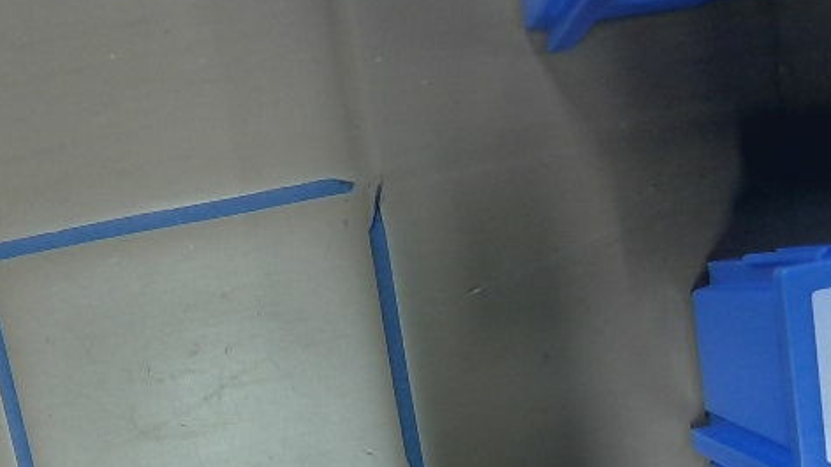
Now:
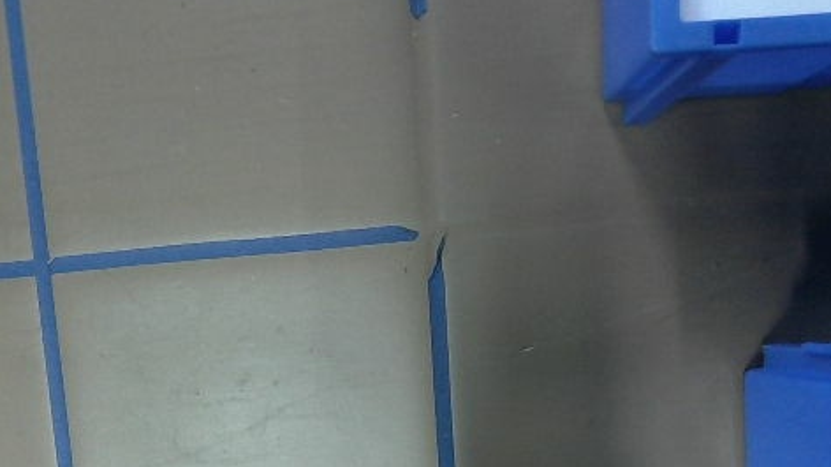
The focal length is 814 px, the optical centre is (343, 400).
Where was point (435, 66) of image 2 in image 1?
[353, 10]
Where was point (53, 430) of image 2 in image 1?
[7, 422]
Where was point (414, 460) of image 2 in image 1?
[374, 414]
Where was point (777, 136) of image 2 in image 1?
[703, 49]
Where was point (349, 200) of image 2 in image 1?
[280, 156]
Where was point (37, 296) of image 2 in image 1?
out of view
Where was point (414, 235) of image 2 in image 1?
[350, 186]
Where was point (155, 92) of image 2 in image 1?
[70, 64]
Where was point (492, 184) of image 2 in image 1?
[422, 126]
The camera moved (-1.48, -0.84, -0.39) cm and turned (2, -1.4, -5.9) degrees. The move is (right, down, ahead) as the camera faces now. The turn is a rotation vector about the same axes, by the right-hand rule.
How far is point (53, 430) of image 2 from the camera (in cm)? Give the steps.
Same point in image 1: (7, 422)
Lens distortion: small
With the camera's turn undone = (7, 422) rotated by (-2, 1.4, 5.9) degrees = (28, 417)
Parallax in x = 28 - 53 = -25 px
Pixels from centre = 28 - 343 = -315 px
Depth = (focal length * move right - pixels from centre * move ahead) / parallax = (814 * (-1.48) - (-315) * (-0.39)) / (-25) = (-1204.72 - 122.85) / (-25) = -1327.57 / (-25) = 53.1 cm
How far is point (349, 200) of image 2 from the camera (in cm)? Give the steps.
Same point in image 1: (280, 156)
Lens distortion: small
With the camera's turn undone = (280, 156) rotated by (-2, 1.4, 5.9) degrees = (324, 183)
Parallax in x = 324 - 349 = -25 px
Pixels from centre = 324 - 343 = -19 px
Depth = (focal length * move right - pixels from centre * move ahead) / parallax = (814 * (-1.48) - (-19) * (-0.39)) / (-25) = (-1204.72 - 7.41) / (-25) = -1212.13 / (-25) = 48.5 cm
